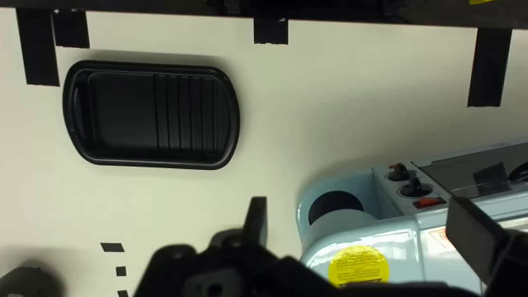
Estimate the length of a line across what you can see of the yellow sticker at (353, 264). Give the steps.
Physical size: about 6.3 cm
Edges: (328, 266), (387, 262)
Size in pixels = sqrt((387 - 328)^2 + (266 - 262)^2) = 59 px
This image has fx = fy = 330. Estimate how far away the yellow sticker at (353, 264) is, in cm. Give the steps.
Depth = focal length * physical size / size in pixels = 330 * 6.3 / 59 = 35.2 cm
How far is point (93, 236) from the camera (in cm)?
59.2
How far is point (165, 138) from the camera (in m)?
0.530
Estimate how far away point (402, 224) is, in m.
0.343
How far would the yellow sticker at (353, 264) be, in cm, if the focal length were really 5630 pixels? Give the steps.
Depth = focal length * physical size / size in pixels = 5630 * 6.3 / 59 = 601.2 cm
